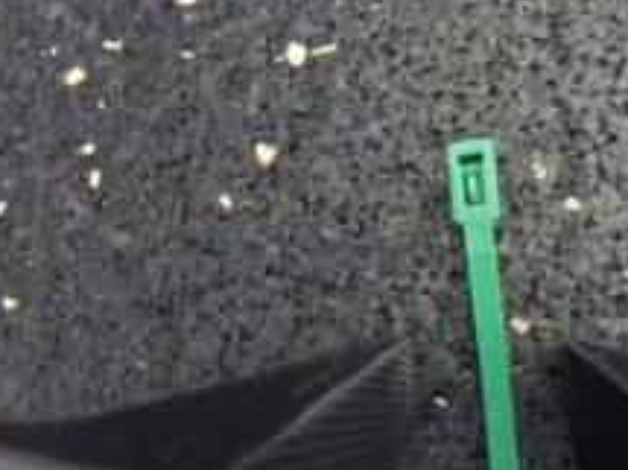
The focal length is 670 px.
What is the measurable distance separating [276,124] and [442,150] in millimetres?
35

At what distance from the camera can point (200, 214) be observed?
135 millimetres

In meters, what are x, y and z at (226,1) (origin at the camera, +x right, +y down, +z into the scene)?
(-0.022, -0.052, 0.144)

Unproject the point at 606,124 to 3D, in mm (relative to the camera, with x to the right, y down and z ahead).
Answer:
(55, -21, 116)

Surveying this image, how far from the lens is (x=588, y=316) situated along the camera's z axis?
0.111 metres

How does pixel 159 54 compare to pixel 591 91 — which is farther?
pixel 159 54

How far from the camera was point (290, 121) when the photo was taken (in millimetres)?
133

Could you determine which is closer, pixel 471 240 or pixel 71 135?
pixel 471 240

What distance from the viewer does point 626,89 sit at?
11.6 centimetres

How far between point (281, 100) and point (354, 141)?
1.8 cm

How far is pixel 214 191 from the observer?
135mm

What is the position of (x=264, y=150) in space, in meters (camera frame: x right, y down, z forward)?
(-0.010, -0.017, 0.134)

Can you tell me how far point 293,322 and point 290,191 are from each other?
25 millimetres

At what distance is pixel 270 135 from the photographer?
0.440 ft

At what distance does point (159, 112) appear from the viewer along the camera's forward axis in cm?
14.3

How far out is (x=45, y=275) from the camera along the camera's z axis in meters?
0.144

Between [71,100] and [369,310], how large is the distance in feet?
0.286

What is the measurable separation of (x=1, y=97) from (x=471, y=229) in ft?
0.404

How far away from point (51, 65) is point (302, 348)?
95mm

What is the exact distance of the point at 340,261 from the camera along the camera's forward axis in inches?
4.94
